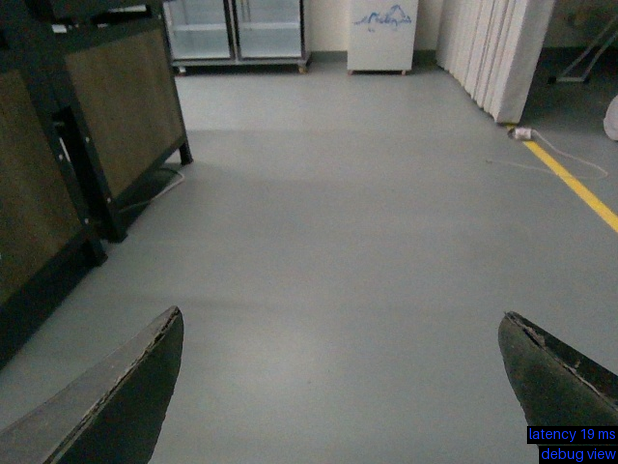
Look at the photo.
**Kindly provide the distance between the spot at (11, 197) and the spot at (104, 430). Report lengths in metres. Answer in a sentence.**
As the crow flies, the spot at (11, 197) to the spot at (104, 430) is 1.053 m.

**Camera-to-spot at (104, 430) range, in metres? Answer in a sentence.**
The spot at (104, 430) has a depth from the camera of 0.067 m.

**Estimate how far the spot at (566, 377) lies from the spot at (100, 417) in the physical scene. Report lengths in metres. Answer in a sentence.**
The actual distance between the spot at (100, 417) and the spot at (566, 377) is close to 0.088 m.

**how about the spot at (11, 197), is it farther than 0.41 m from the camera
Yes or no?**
Yes.

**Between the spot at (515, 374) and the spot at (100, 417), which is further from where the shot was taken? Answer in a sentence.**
Given the spot at (100, 417) and the spot at (515, 374), the farther one from the lens is the spot at (515, 374).

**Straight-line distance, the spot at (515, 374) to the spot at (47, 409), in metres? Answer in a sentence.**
The 3D distance between the spot at (515, 374) and the spot at (47, 409) comes to 0.098 m.

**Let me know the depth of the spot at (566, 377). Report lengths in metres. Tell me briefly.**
The spot at (566, 377) sits 0.076 m from the camera.

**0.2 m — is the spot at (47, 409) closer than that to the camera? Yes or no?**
Yes.

